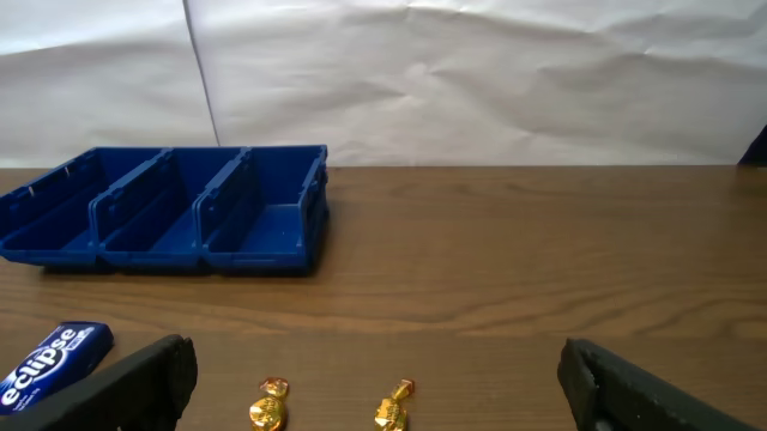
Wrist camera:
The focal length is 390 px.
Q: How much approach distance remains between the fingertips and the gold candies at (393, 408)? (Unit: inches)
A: 4 inches
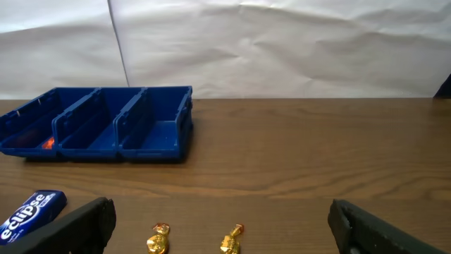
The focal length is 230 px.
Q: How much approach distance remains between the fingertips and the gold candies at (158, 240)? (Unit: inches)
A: 4 inches
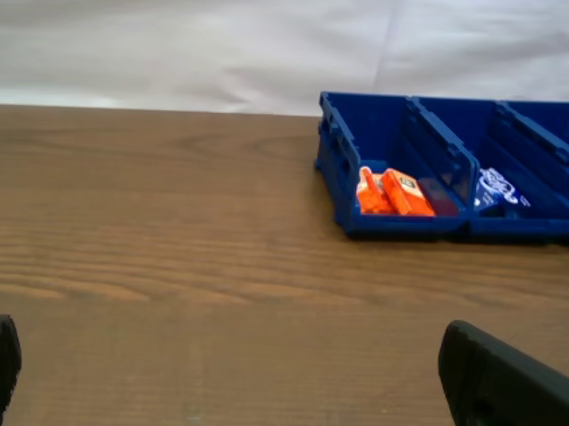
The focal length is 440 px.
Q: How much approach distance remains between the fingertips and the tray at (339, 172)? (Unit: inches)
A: 11 inches
